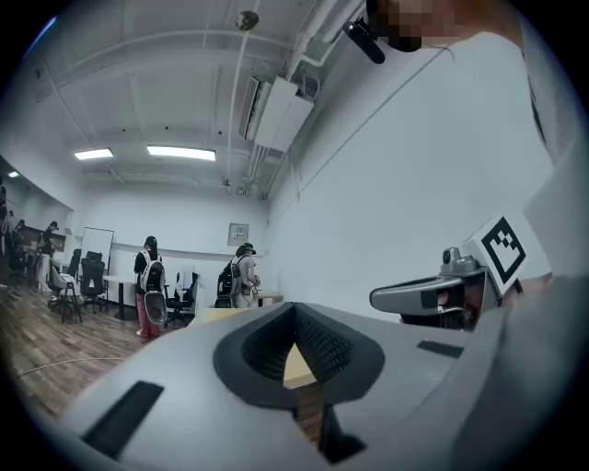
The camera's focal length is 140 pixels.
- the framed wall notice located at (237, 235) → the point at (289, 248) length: 180 cm
